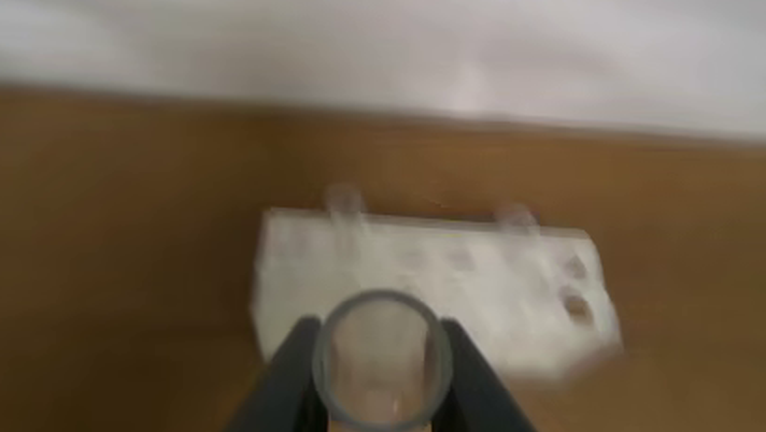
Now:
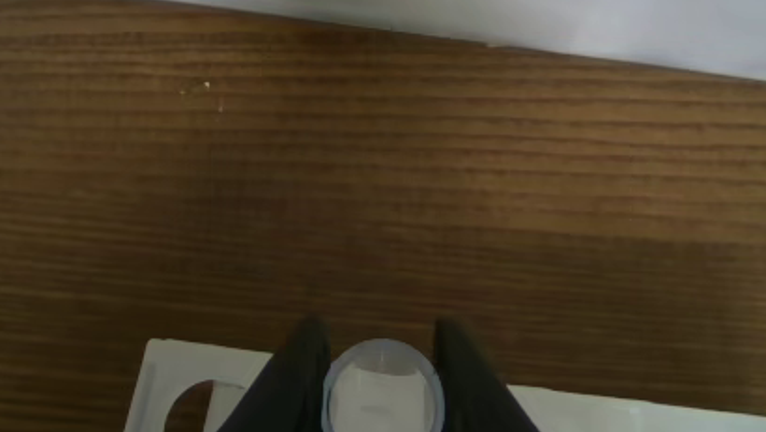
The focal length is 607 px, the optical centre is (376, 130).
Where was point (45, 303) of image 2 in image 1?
[180, 255]
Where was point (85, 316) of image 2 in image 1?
[201, 260]
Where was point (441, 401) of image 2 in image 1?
on the gripper
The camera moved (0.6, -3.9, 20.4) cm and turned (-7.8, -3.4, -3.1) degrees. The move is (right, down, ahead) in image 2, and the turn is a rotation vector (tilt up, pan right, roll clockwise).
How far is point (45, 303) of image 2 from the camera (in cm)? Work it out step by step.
Match in image 1: (180, 255)
Lens distortion: small
With the camera's turn undone = (180, 255) rotated by (7.8, 3.4, 3.1) degrees = (218, 160)
Parallax in x = 218 - 45 = 173 px
Pixels from centre = 218 - 376 = -158 px
Depth = (focal length * move right - pixels from centre * move ahead) / parallax = (607 * 0.6 - (-158) * 20.4) / 173 = (364.2 - (-3223.2)) / 173 = 3587.4 / 173 = 20.7 cm
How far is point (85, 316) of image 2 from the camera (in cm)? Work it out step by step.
Match in image 1: (201, 260)
Lens distortion: small
With the camera's turn undone = (201, 260) rotated by (7.8, 3.4, 3.1) degrees = (238, 166)
Parallax in x = 238 - 85 = 153 px
Pixels from centre = 238 - 376 = -138 px
Depth = (focal length * move right - pixels from centre * move ahead) / parallax = (607 * 0.6 - (-138) * 20.4) / 153 = (364.2 - (-2815.2)) / 153 = 3179.4 / 153 = 20.8 cm
